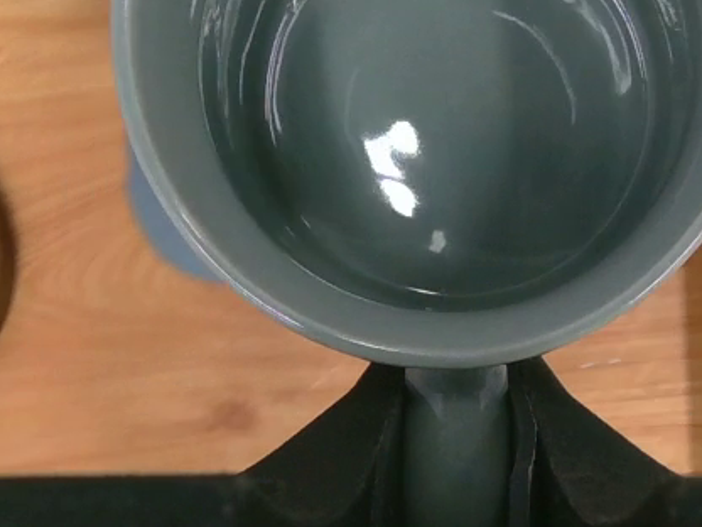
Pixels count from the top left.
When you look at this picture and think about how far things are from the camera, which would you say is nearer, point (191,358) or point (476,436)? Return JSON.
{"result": "point (476,436)"}
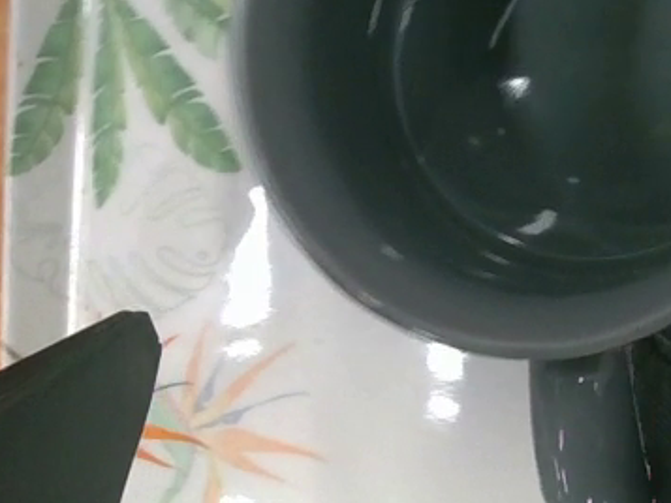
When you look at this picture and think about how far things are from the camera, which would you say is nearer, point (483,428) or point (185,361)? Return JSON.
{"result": "point (483,428)"}
